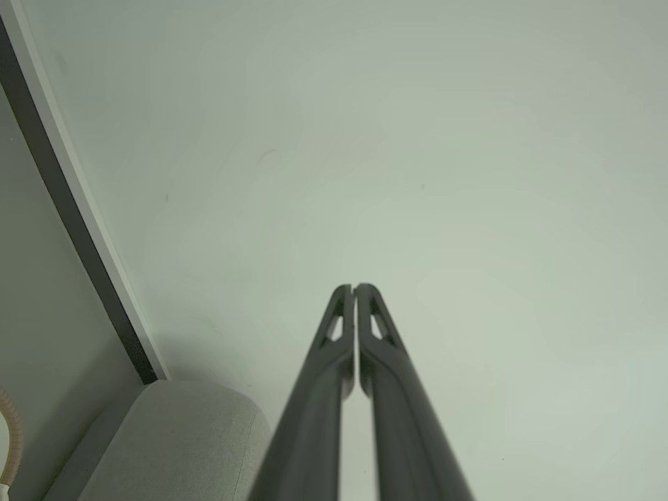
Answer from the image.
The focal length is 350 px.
camera range to the spot at pixel (576,24)	15.3 inches
closer to camera (the spot at pixel (546,294) vs the spot at pixel (609,408))	the spot at pixel (546,294)
sensor-to-spot at pixel (213,204) distance	21.9 inches
depth at the spot at pixel (442,269)	23.8 inches
depth to the spot at pixel (84,71)	17.8 inches
3D dist the spot at pixel (546,294) to the spot at pixel (576,24)	16.6 inches
the spot at pixel (122,372) camera distance	28.9 inches
